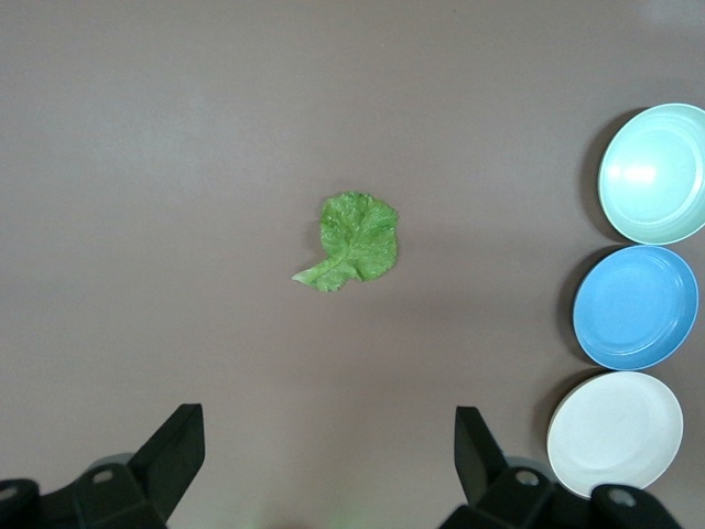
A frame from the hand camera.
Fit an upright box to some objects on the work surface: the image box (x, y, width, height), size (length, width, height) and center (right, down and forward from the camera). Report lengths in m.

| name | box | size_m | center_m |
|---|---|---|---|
| green leaf | [292, 192, 106, 100] | [0.151, 0.120, 0.018] | [0.002, -0.024, 0.612] |

